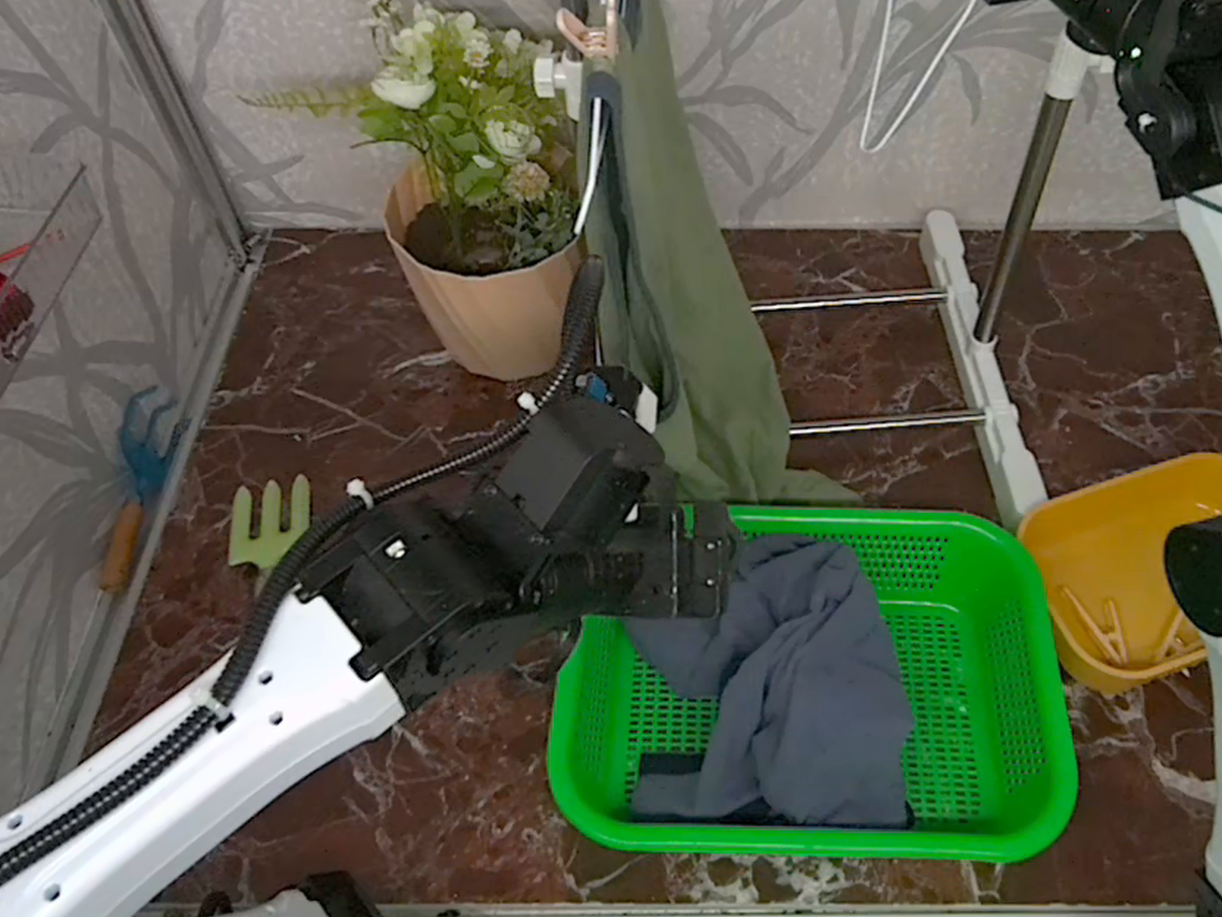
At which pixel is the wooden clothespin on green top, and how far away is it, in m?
(588, 43), 0.626 m
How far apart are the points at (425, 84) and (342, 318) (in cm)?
34.5
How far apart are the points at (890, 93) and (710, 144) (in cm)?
20.0
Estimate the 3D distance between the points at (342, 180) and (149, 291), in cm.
23.3
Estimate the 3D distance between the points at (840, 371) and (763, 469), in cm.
18.4
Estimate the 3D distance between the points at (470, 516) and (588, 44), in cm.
27.7
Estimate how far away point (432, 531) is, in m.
0.506
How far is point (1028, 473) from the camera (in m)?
0.983
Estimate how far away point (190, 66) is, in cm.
108.8
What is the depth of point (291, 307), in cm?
117.2
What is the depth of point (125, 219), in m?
1.066
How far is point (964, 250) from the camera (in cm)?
116.0
